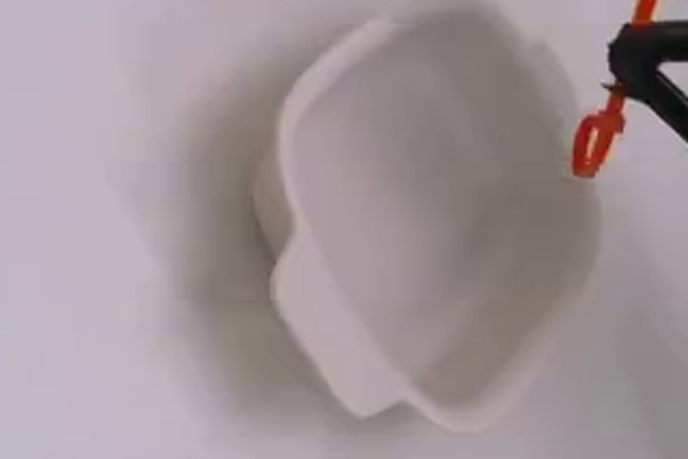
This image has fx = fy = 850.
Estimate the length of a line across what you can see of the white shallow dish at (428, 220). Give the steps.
Real size ≈ 16.0 cm
Edges: (383, 18), (475, 430)
Apparent size = √((475 − 383)² + (430 − 18)²) = 422 px
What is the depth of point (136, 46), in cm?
28.4
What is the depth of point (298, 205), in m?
0.258
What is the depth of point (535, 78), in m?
0.402
